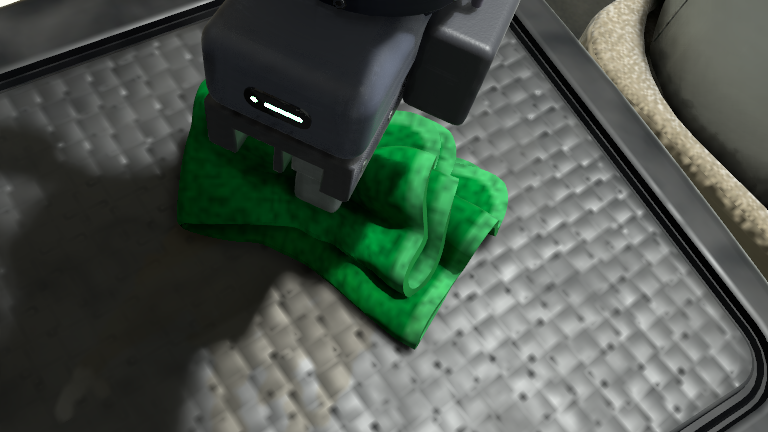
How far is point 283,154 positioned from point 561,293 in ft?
0.553

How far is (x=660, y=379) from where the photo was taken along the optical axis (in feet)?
0.943

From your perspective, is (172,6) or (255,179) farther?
(172,6)

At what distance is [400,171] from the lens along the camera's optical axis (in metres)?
0.265

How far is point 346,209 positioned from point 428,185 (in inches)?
1.69

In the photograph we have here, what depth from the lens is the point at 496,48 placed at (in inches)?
7.06

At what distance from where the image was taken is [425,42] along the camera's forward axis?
0.182 metres

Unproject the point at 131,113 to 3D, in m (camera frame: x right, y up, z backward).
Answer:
(-0.120, 0.049, -0.306)

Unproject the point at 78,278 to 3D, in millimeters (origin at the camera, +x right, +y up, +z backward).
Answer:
(-126, -26, -267)

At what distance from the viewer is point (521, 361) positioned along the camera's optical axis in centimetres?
28.1

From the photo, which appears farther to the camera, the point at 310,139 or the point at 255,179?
the point at 255,179

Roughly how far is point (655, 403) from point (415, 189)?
0.142 meters

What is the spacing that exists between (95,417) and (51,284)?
5.9cm

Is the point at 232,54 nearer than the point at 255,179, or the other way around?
the point at 232,54

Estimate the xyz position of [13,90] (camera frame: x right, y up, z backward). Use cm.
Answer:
(-17.3, 5.9, -30.1)

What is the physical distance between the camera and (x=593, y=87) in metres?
0.361

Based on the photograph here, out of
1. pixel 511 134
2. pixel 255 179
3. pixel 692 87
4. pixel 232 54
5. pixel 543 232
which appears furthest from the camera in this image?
pixel 692 87

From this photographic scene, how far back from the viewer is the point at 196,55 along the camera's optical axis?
0.327 meters

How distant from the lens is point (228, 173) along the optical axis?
279 mm

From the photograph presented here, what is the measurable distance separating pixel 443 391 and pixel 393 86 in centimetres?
14.9

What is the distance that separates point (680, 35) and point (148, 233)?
0.491 m

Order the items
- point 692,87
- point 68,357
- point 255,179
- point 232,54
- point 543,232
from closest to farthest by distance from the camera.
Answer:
point 232,54 → point 68,357 → point 255,179 → point 543,232 → point 692,87

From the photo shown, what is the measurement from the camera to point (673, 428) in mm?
278
